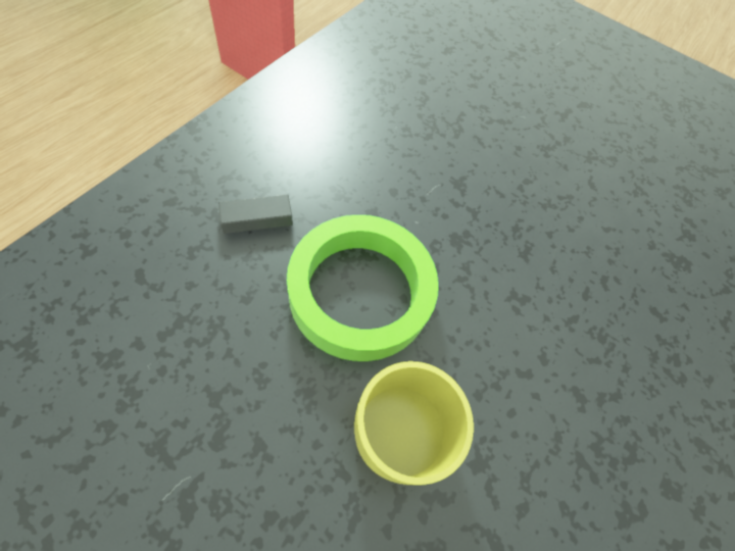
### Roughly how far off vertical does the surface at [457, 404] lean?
2°

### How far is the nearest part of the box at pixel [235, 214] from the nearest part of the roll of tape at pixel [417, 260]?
1 inch

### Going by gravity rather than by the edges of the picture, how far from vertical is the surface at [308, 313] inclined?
90°

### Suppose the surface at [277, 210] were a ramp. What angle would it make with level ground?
1°

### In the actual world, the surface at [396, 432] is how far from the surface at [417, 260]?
5 inches

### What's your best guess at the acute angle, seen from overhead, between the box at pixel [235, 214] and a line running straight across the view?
13°

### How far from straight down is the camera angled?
29°

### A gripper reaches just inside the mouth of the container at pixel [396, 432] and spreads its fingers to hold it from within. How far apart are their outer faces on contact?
2 inches

